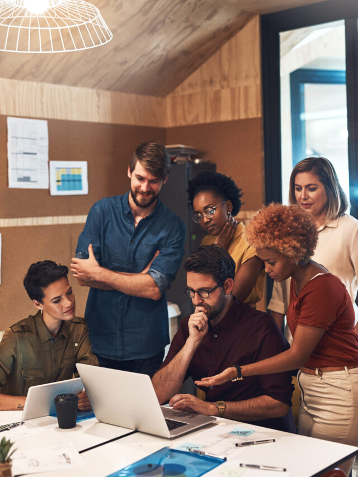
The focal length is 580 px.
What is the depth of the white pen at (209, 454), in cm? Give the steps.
Opposite edges: (188, 448), (225, 460)
Actual span across the line of sight ≈ 11.6 cm
Span in the image = √((225 - 188)² + (460 - 448)²) = 39 px
Distance = focal length · actual span / span in the image = 580 · 11.6 / 39 = 172.5 cm
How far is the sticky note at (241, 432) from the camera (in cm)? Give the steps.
Opposite edges: (228, 433), (254, 431)
Actual span across the line of sight ≈ 8.7 cm
Span in the image = √((254 - 228)² + (433 - 431)²) = 26 px
Distance = focal length · actual span / span in the image = 580 · 8.7 / 26 = 194.1 cm
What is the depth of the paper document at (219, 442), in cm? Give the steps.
Opposite edges: (175, 447), (275, 440)
Actual span across the line of sight ≈ 31.7 cm
Span in the image = √((275 - 175)² + (447 - 440)²) = 100 px
Distance = focal length · actual span / span in the image = 580 · 31.7 / 100 = 183.9 cm
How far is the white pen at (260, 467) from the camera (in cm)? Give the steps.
Opposite edges: (239, 465), (286, 470)
Actual span across the line of sight ≈ 13.2 cm
Span in the image = √((286 - 239)² + (470 - 465)²) = 47 px
Distance = focal length · actual span / span in the image = 580 · 13.2 / 47 = 162.9 cm
